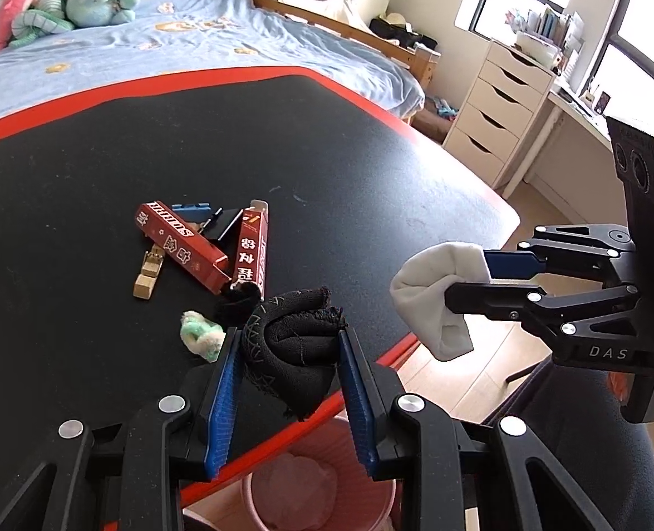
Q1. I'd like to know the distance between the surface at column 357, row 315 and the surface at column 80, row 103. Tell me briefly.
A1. Just about 17.7 inches.

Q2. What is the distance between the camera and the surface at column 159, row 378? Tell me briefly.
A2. About 7.0 inches.

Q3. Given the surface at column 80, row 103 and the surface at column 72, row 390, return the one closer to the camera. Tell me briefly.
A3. The surface at column 72, row 390, I think.

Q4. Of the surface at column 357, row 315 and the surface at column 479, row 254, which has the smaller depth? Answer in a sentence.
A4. The surface at column 479, row 254 is closest.

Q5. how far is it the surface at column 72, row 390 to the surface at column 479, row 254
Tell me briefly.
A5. Roughly 9.6 inches in a straight line.

